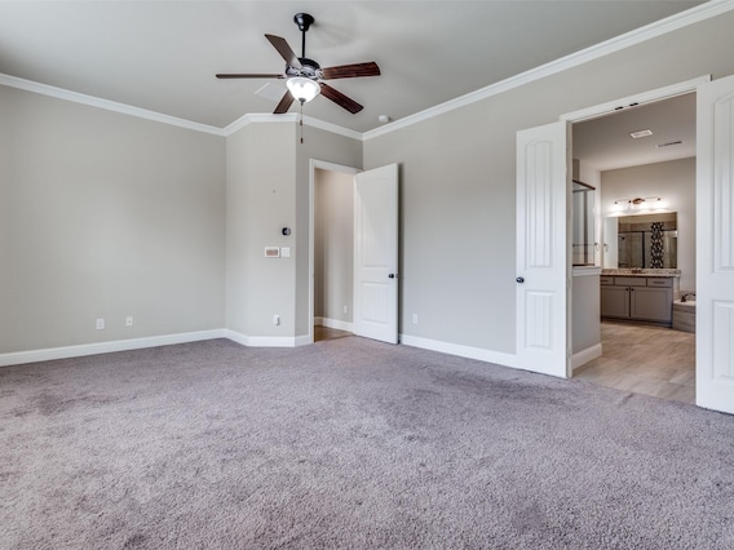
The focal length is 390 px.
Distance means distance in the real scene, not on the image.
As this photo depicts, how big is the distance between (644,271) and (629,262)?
46cm

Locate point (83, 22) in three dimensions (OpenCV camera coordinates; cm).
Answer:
(-224, -199, 301)

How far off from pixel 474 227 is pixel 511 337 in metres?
1.27

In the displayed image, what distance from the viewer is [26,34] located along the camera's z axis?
316 centimetres

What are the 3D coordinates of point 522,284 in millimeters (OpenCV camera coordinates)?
(1568, 98, 3980)

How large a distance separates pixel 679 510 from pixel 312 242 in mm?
4302

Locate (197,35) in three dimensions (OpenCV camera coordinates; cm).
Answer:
(-141, -199, 320)

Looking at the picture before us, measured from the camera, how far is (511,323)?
4125 mm

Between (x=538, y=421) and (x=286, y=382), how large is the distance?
2085 millimetres

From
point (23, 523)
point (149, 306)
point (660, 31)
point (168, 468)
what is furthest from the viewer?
point (149, 306)

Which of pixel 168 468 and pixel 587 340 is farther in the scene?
pixel 587 340

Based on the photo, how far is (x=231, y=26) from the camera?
10.1 ft

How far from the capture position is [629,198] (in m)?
7.87

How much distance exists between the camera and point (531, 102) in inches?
156

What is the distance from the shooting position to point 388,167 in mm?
5209

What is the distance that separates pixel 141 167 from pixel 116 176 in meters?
0.31

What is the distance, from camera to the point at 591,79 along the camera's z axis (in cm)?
356

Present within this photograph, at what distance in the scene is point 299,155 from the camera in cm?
503

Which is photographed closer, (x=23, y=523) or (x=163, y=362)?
(x=23, y=523)

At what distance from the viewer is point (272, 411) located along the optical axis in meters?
2.86

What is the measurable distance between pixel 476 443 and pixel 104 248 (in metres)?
4.55

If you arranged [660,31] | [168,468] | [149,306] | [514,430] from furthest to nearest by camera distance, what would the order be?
[149,306] → [660,31] → [514,430] → [168,468]
